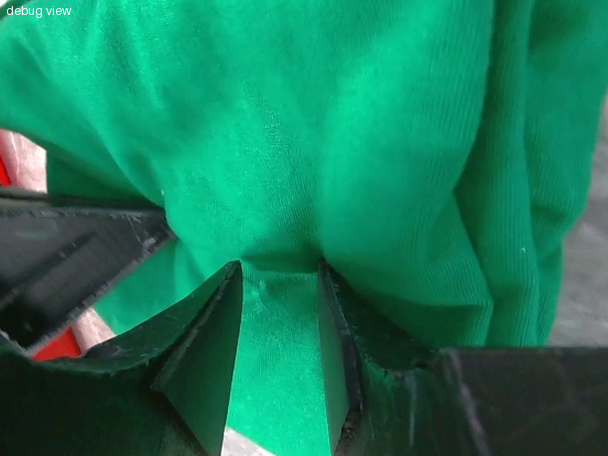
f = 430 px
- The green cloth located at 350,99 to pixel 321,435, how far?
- ~13.4 centimetres
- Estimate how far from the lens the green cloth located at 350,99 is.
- ~10.3 centimetres
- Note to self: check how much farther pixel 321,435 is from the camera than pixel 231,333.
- ~4.1 centimetres
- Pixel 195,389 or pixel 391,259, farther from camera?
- Pixel 391,259
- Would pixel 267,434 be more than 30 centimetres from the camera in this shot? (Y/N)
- N
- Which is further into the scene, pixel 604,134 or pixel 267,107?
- Pixel 267,107
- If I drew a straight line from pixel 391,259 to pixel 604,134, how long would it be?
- ~5.5 centimetres
